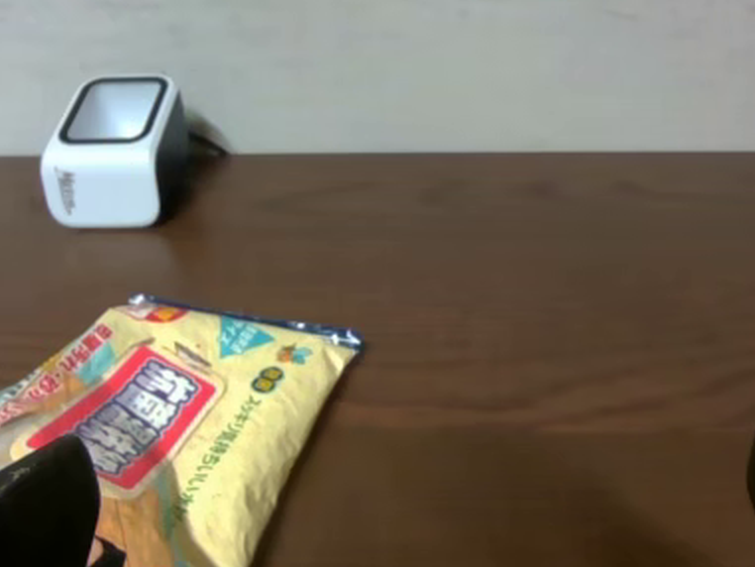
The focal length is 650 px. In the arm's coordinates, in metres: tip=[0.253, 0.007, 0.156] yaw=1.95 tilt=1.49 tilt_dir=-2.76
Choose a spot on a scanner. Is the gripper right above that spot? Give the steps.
Scanner: pixel (109, 153)
Going straight down, the gripper lands: below the image
Gap right in the image ≈ -0.224 m
Gap up in the image ≈ 0.376 m
Image right, in the arm's axes = (cos(yaw), sin(yaw)) = (cos(1.95), sin(1.95)) = (-0.370, 0.929)
Image up, in the arm's axes = (-sin(yaw), cos(yaw)) = (-0.929, -0.370)
Move = gap right · image right + gap up · image up = -0.224 · (-0.370, 0.929) + 0.376 · (-0.929, -0.370) = (-0.266, -0.347) m
Goal = tip + move = (0.253, 0.007) + (-0.266, -0.347) = (-0.013, -0.340) m
Length of the move = √((-0.266)² + (-0.347)²) = 0.437 m
Lined up (within 0.02 m)? 0.437 ≥ 0.02, so no
